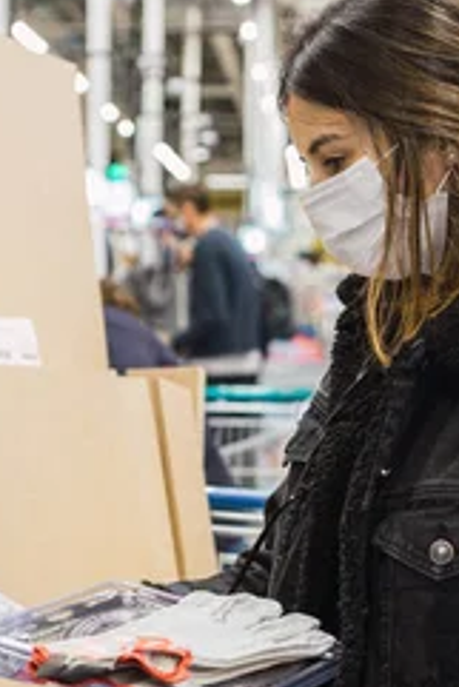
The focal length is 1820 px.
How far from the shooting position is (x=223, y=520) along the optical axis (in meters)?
3.79

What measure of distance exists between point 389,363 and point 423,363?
0.13 feet

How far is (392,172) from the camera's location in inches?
63.0

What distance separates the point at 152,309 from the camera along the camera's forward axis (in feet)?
40.8

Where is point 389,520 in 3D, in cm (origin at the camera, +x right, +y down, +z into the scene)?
(13, 15, 153)

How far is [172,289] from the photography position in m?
12.7

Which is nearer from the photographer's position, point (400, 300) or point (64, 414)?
point (400, 300)

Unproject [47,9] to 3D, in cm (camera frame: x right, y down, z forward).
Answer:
(-313, -573, 3171)

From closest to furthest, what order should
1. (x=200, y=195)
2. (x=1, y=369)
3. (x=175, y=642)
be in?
(x=175, y=642)
(x=1, y=369)
(x=200, y=195)

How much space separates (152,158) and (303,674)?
1800cm

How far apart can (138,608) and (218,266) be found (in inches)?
309

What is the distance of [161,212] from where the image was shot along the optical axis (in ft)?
52.7

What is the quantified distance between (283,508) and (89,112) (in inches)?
523

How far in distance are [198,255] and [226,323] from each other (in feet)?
1.26

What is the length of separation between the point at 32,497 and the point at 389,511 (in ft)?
3.03

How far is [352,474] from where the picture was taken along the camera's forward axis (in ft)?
5.16

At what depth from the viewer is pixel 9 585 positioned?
227cm

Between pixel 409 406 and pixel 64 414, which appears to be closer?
pixel 409 406

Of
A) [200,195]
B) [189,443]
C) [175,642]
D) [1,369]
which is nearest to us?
[175,642]

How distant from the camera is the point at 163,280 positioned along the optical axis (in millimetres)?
12601

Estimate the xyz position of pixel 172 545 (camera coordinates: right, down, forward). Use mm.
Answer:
(-90, 318, 2855)

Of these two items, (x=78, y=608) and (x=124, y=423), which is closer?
(x=78, y=608)

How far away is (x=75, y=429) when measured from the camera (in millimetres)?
2558
